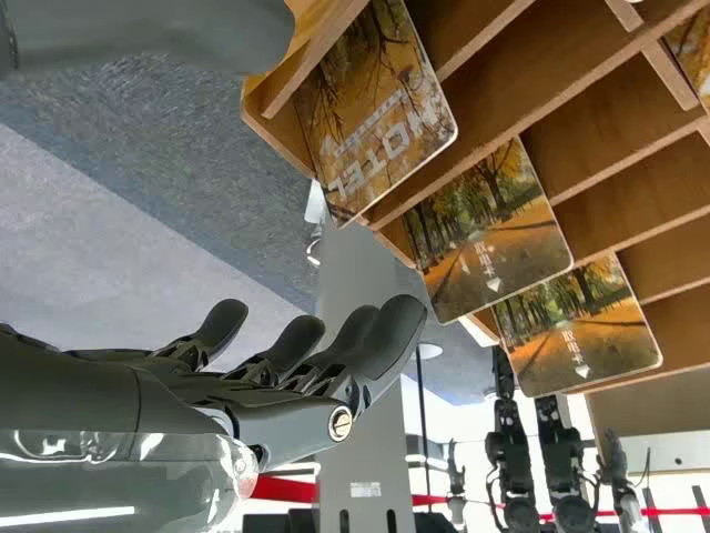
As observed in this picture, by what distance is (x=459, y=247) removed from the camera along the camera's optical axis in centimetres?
16.6

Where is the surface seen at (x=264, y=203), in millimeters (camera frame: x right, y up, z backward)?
(-307, 212, -1619)

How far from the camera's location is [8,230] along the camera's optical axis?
5.511 feet

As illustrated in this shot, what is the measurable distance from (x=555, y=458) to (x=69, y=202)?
6.348ft

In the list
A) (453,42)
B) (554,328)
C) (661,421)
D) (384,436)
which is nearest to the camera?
(453,42)

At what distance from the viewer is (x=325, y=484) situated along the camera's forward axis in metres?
0.89

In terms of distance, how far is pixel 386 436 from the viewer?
3.145 ft

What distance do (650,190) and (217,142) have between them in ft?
4.55

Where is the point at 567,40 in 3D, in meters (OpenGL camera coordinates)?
(0.057, 0.061, -0.130)

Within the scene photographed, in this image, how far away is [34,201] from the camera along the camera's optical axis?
1.56 metres

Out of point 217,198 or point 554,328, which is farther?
point 217,198

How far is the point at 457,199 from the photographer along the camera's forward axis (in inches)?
6.52

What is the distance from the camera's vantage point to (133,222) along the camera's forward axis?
1.68 meters

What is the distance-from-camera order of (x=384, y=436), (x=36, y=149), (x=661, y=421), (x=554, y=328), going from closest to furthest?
(x=554, y=328)
(x=384, y=436)
(x=36, y=149)
(x=661, y=421)

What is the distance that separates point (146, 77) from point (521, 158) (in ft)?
4.25

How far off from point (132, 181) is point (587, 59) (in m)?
1.61

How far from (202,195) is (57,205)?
1.653 ft

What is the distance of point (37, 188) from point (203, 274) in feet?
2.20

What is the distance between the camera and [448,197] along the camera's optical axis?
0.17 m

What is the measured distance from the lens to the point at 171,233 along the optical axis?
5.702ft

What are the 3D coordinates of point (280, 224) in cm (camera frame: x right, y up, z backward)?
(-26.9, 14.8, -170.9)

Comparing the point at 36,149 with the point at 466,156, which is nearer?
the point at 466,156

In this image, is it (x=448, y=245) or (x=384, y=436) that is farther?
(x=384, y=436)
